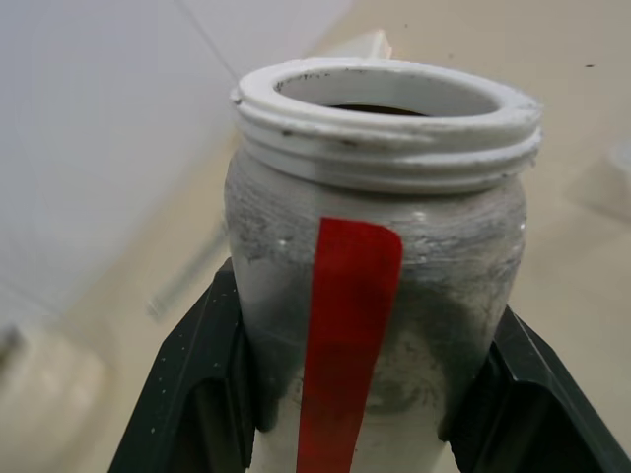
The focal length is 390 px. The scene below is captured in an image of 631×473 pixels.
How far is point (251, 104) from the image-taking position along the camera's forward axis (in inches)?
2.16

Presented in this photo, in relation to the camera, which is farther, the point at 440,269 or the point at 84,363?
the point at 84,363

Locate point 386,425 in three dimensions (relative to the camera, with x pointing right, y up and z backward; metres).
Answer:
(0.011, -0.030, -0.062)

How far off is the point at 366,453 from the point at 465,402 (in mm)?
19

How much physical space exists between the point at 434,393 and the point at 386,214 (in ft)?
0.10

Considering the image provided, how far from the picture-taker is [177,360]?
0.06 m

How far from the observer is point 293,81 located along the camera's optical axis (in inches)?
2.51

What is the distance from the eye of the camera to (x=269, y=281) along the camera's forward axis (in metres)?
0.06

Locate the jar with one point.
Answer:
[380,247]

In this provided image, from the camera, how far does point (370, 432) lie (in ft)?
0.20

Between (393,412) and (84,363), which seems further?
(84,363)

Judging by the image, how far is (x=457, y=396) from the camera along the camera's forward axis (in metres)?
0.06

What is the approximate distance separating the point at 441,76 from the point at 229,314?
5.4 cm

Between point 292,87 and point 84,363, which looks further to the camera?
point 84,363

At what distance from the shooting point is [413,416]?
0.06 m

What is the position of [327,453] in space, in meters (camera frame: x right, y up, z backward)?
(0.002, -0.037, -0.066)

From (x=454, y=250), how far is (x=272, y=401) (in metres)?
0.04

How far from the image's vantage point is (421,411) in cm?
6.2
